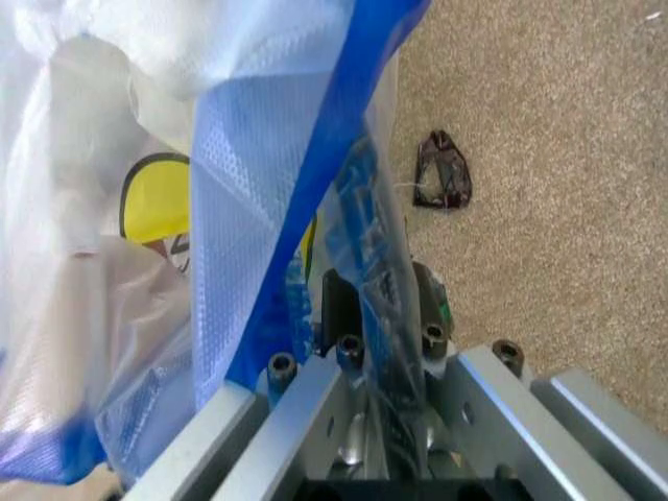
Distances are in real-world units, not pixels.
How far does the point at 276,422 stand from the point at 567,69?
0.35m

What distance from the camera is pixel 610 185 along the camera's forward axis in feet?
0.92

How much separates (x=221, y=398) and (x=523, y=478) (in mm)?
64

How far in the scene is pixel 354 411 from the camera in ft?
0.31

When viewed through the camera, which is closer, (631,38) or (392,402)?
(392,402)

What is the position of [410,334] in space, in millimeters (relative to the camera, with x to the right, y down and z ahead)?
(22, 16, 94)

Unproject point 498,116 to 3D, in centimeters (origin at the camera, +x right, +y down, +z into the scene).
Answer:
(16.2, -10.1, 32.4)

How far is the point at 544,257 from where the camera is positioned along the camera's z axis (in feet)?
1.01

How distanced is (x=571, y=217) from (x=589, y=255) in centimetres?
2.8

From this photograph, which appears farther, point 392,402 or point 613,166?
point 613,166

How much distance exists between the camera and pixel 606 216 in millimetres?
282

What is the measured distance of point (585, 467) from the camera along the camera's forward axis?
0.06m

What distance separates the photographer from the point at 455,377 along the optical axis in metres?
0.09

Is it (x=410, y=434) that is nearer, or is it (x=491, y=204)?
(x=410, y=434)

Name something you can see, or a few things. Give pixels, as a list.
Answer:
- bag (380, 292)

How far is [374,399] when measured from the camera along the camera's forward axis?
9.3cm

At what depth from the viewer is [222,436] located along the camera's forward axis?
71mm

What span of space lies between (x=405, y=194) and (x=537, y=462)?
0.32 metres
